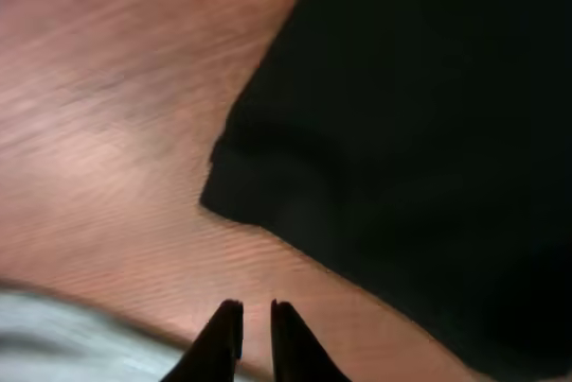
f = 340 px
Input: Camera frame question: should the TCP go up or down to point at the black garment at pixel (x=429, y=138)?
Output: up
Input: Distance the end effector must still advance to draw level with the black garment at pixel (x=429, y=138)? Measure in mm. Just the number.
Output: 41
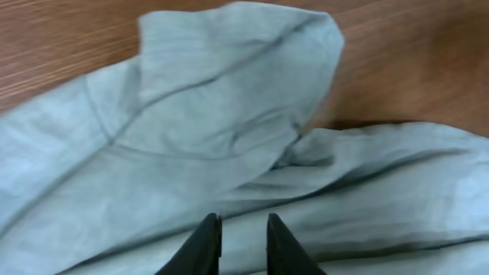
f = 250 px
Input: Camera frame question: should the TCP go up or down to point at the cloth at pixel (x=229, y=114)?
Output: up
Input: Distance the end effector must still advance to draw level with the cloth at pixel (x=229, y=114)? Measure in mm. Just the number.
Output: 81
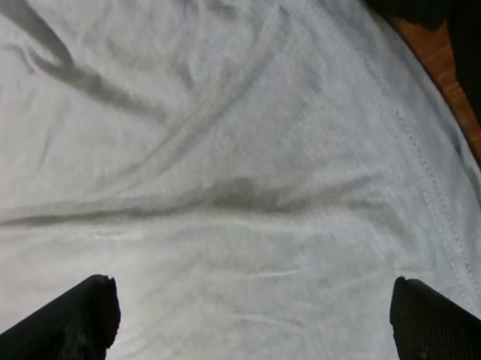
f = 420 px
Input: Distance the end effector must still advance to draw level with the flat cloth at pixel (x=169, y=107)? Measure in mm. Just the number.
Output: 163
